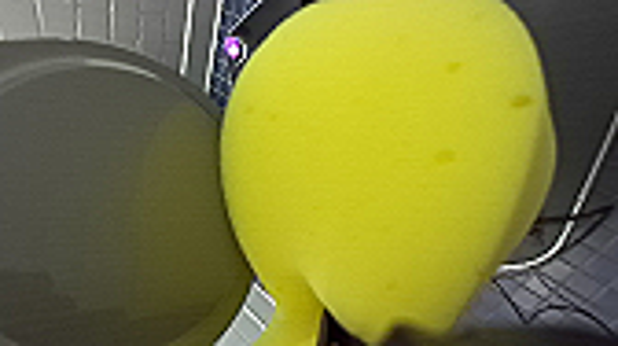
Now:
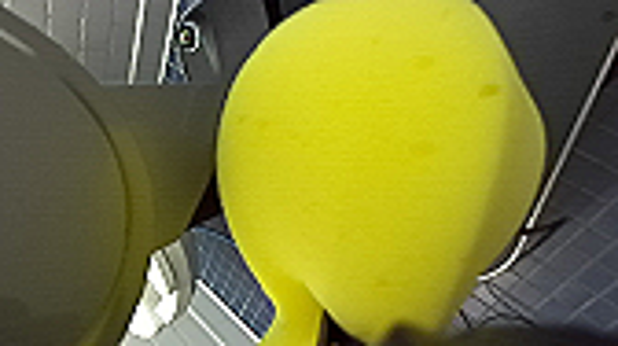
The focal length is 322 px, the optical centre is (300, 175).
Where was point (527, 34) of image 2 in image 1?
[566, 25]
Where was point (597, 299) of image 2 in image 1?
out of view
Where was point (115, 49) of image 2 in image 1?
[167, 65]
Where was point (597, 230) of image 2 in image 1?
out of view
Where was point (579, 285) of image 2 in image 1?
out of view
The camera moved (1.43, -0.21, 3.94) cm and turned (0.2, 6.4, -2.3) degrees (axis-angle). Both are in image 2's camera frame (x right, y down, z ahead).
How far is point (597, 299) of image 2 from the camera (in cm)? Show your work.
Match in image 1: out of view, so can't triangulate
Estimated depth ≈ 61.5 cm
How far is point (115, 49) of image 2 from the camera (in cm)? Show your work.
Match in image 1: (167, 65)
Lens distortion: small
With the camera's turn undone = (167, 65) rotated by (-0.2, -6.4, 2.3) degrees = (128, 54)
Parallax in x = 128 - 115 = 13 px
Pixels from centre = 128 - 300 = -172 px
Depth = (focal length * move right - pixels from centre * move ahead) / parallax = (322 * 1.43 - (-172) * 3.94) / 13 = (460.46 - (-677.68)) / 13 = 1138.14 / 13 = 87.5 cm
